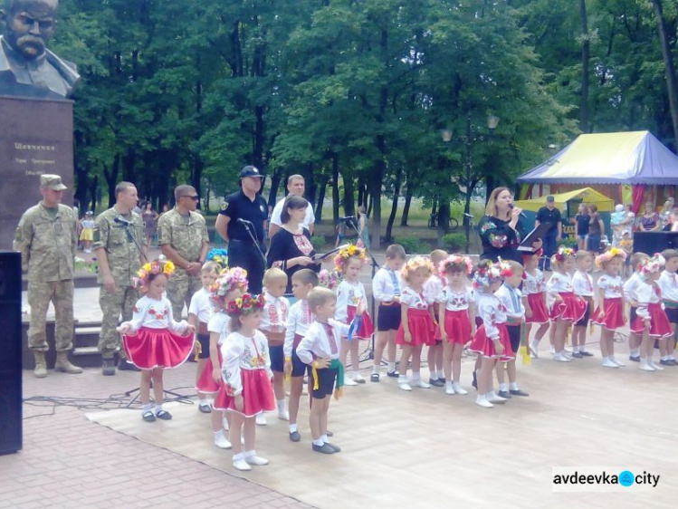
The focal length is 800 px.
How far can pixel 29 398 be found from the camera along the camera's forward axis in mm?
7752

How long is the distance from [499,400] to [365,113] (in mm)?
22959

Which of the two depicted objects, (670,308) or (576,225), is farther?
(576,225)

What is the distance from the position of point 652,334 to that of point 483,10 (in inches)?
870

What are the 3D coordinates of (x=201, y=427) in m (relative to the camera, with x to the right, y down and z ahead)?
(-1.18, 1.48, 6.84)

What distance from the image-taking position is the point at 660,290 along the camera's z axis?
10.0 metres

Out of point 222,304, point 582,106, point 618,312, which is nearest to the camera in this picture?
point 222,304

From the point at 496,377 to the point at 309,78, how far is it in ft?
77.6

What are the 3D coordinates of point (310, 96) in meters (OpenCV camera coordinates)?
(-1.03, -5.79, 29.33)

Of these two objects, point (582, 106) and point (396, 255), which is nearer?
point (396, 255)

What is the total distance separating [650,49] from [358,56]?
1531cm

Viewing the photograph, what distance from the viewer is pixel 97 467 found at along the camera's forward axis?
5772mm

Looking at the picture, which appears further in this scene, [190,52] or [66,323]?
[190,52]

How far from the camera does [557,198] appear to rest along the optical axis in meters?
28.0

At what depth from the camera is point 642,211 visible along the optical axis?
27.6 m

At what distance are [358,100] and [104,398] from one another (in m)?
23.3

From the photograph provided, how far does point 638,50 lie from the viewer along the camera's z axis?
3704 centimetres

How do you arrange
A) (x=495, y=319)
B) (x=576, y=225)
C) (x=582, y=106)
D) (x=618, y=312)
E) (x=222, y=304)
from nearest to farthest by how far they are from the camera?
(x=222, y=304) < (x=495, y=319) < (x=618, y=312) < (x=576, y=225) < (x=582, y=106)

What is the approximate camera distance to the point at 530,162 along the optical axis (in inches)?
1209

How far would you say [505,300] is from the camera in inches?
320

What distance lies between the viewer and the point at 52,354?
9.16 meters

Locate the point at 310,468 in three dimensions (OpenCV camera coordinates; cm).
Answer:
(-20, 156, 583)

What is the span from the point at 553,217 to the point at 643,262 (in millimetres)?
11379
